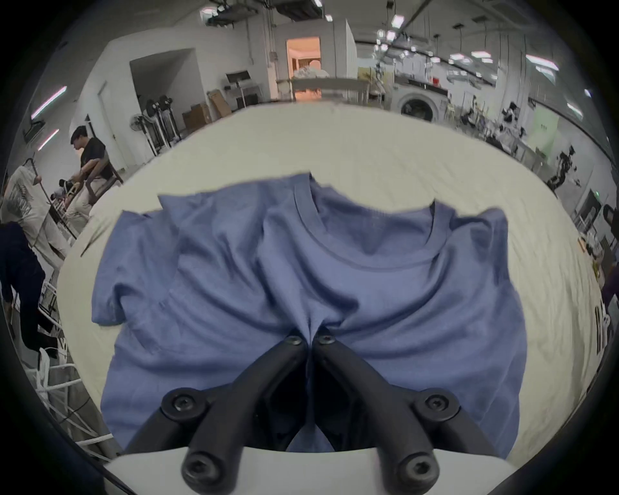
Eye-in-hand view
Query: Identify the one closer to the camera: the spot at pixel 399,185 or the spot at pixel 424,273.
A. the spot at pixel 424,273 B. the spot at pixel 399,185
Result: A.
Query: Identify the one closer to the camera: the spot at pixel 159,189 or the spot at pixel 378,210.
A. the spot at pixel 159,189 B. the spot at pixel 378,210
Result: B.
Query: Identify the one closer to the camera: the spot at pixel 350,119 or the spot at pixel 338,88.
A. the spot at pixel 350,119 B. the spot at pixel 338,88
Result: A.
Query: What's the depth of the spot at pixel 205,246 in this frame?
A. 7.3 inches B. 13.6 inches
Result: A.
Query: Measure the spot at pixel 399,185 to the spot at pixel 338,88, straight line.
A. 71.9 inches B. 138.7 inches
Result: A.
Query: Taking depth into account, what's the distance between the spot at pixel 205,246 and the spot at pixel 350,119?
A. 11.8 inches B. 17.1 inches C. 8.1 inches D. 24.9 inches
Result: D.
